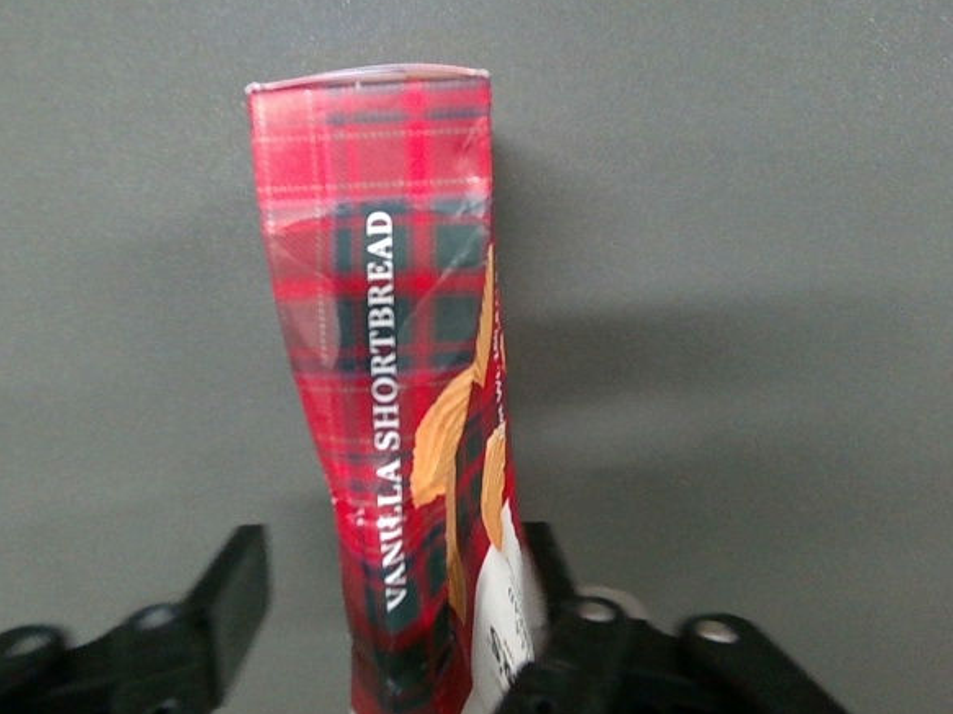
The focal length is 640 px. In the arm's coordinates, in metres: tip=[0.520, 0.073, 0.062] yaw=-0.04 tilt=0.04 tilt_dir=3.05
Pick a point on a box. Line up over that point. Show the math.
Box: at (388, 428)
Where the gripper would land: (387, 541)
Offset right in the image: about 0.007 m
Offset up in the image: about 0.047 m
Image right, in the arm's axes = (cos(yaw), sin(yaw)) = (cos(-0.04), sin(-0.04)) = (0.999, -0.040)
Image up, in the arm's axes = (-sin(yaw), cos(yaw)) = (0.040, 0.999)
Move = offset right * image right + offset up * image up = 0.007 * (0.999, -0.040) + 0.047 * (0.040, 0.999) = (0.009, 0.047) m
Target = tip + move = (0.520, 0.073) + (0.009, 0.047) = (0.529, 0.120) m
Length of the move = sqrt(0.009^2 + 0.047^2) = 0.048 m
Lined up before the move (within 0.02 m)? 0.048 >= 0.02, so no
